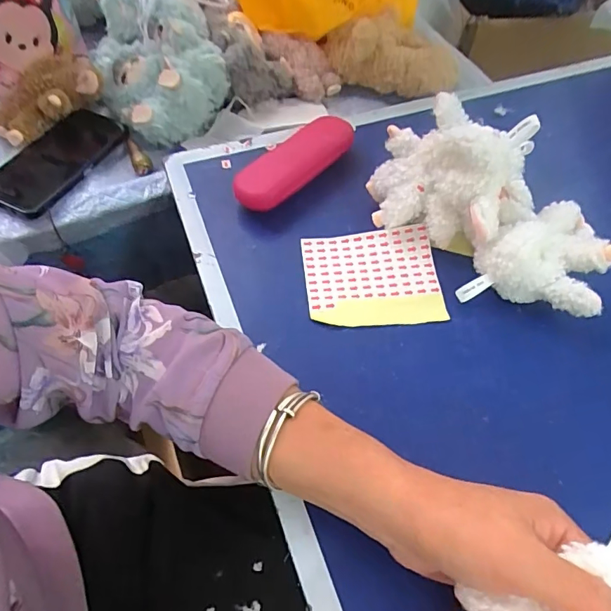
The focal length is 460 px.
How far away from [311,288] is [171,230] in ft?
0.787

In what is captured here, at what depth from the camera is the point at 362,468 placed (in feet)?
0.876

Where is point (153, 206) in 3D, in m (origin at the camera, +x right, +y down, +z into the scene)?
(-0.169, -0.111, 0.515)

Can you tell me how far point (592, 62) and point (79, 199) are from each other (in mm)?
664

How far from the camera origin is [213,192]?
0.479 metres

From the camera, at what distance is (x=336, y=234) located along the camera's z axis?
45.2cm

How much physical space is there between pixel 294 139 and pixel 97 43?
1.090 feet

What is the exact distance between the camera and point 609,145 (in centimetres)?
55.0

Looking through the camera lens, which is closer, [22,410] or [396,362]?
[22,410]

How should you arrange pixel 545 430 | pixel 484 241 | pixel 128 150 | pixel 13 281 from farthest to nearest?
pixel 128 150
pixel 484 241
pixel 545 430
pixel 13 281

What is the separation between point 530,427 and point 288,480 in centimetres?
19.9

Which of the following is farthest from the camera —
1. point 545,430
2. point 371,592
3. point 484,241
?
point 484,241

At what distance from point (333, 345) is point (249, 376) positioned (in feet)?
0.324

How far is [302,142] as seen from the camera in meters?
0.475

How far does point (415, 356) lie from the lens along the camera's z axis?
0.388 metres

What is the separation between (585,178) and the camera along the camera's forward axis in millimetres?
509

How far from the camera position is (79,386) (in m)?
0.288

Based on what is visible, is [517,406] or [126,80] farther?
[126,80]

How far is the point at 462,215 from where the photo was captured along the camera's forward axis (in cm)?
41.8

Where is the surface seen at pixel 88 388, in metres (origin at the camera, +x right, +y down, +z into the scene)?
(-0.138, 0.053, 0.295)

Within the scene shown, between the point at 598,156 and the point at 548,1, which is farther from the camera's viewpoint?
the point at 548,1

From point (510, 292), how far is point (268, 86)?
38.5cm

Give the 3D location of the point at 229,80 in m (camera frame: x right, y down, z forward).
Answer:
(-0.089, -0.262, 0.538)
